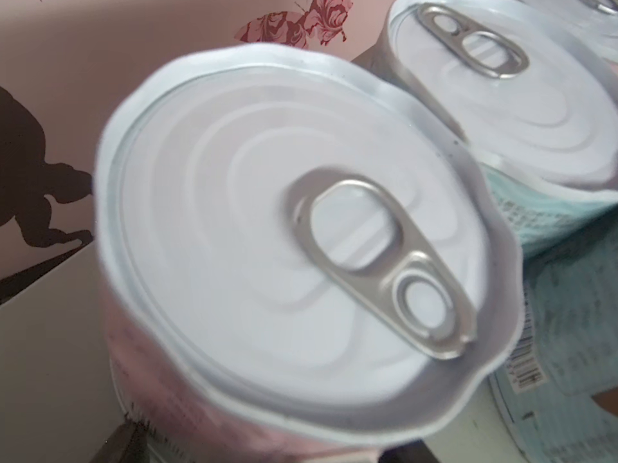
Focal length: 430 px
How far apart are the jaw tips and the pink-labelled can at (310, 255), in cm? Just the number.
4.9
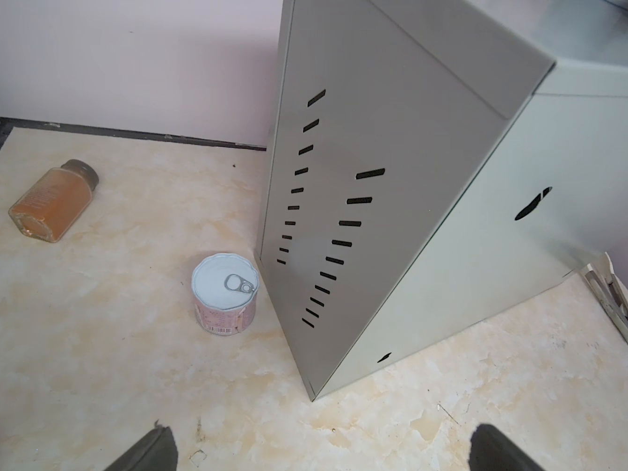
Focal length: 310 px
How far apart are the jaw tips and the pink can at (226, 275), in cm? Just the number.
29.5
